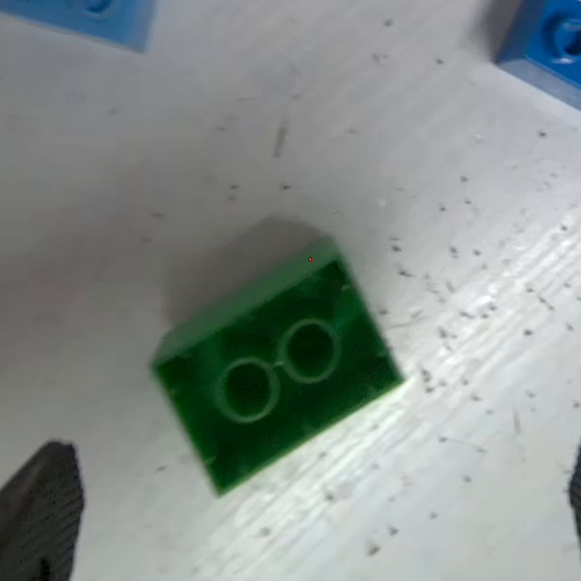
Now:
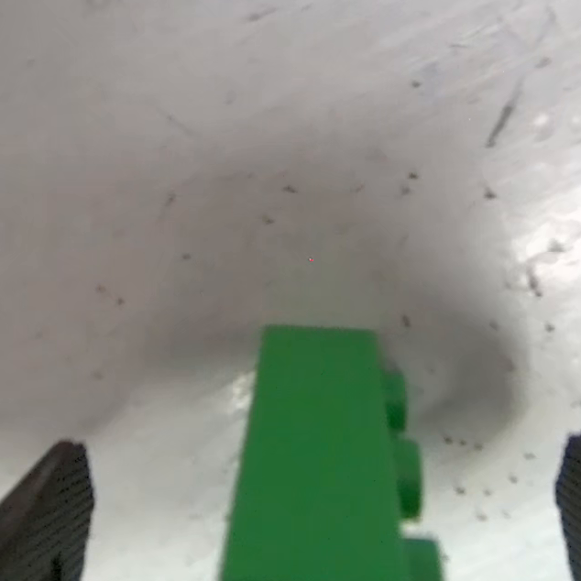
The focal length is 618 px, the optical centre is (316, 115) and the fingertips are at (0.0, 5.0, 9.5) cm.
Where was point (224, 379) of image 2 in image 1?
[142, 365]
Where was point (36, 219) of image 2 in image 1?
out of view
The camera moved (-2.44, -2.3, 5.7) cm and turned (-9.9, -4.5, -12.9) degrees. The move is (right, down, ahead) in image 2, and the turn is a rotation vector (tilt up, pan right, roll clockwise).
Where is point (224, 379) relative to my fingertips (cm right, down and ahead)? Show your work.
Match in image 1: (142, 365)
Lens distortion: small
Without the rotation = (142, 365) rotated by (9.9, 4.5, 12.9) degrees = (164, 209)
Shift in y = 209 - 379 = -170 px
Pixels from centre = 209 - 115 = 94 px
Depth = (focal length · move down - pixels from centre · move ahead) / shift = (618 · (-2.3) - 94 · 5.7) / (-170) = (-1421.4 - 535.8) / (-170) = -1957.2 / (-170) = 11.5 cm
Right of the camera ≈ -1.7 cm
Down from the camera ≈ 4.6 cm
From the fingertips = (right, down, depth) - fingertips = (-1.7, 4.6, 11.5) - (0.0, 5.0, 9.5) = (-1.7, -0.4, 2.0) cm
Would the fingertips close on that exact spot? no
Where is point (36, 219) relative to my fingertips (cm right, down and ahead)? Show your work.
Match in image 1: out of view, so can't triangulate
Depth ≈ 10.4 cm
Right of the camera ≈ -4.7 cm
Down from the camera ≈ 1.6 cm
From the fingertips = (right, down, depth) - fingertips = (-4.7, 1.6, 10.4) - (0.0, 5.0, 9.5) = (-4.7, -3.4, 0.9) cm
Would the fingertips close on that exact spot? no
